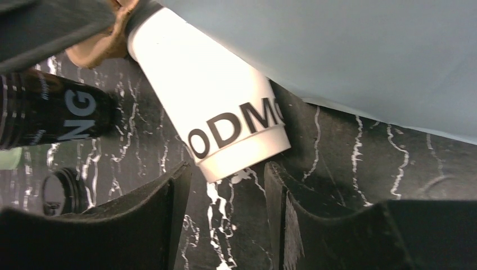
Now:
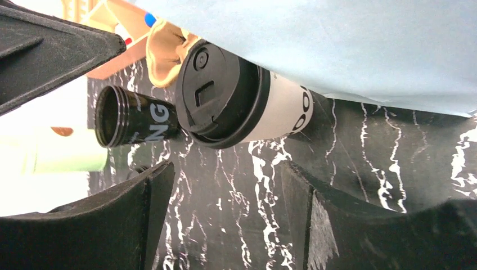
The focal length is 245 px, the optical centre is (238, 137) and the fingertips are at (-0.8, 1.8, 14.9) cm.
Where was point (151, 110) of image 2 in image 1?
[66, 99]
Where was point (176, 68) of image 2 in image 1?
[104, 42]
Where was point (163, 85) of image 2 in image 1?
[86, 64]
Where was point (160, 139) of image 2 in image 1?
[85, 137]
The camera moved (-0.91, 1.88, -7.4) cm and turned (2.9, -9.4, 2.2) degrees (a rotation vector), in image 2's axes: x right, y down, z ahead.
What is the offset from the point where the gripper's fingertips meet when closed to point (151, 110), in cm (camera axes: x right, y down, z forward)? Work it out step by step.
Match in image 1: (66, 99)
Lens distortion: small
Corrected for the turn = (66, 99) rotated by (-2.9, 9.4, -2.2) degrees = (120, 120)
Parallax in x = 120 - 151 = -31 px
Pixels from centre = 120 - 238 = -118 px
Depth = (focal length * move right - pixels from centre * move ahead) / parallax = (245 * (-0.91) - (-118) * (-7.4)) / (-31) = (-222.95 - 873.2) / (-31) = -1096.15 / (-31) = 35.4 cm
Right of the camera: about -12.8 cm
Down from the camera: about -3.9 cm
Offset = (right, down, depth) - fingertips = (-12.8, -3.9, 35.4) - (-0.8, 1.8, 14.9) = (-12.0, -5.7, 20.5) cm
Between the fingers? no
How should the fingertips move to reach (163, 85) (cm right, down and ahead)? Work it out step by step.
Match in image 1: (86, 64)
Lens distortion: small
Corrected for the turn = (86, 64) rotated by (-2.9, 9.4, -2.2) degrees = (136, 87)
Parallax in x = 136 - 163 = -27 px
Pixels from centre = 136 - 238 = -102 px
Depth = (focal length * move right - pixels from centre * move ahead) / parallax = (245 * (-0.91) - (-102) * (-7.4)) / (-27) = (-222.95 - 754.8) / (-27) = -977.75 / (-27) = 36.2 cm
Right of the camera: about -11.2 cm
Down from the camera: about -7.8 cm
Offset = (right, down, depth) - fingertips = (-11.2, -7.8, 36.2) - (-0.8, 1.8, 14.9) = (-10.4, -9.6, 21.3) cm
Between the fingers? no
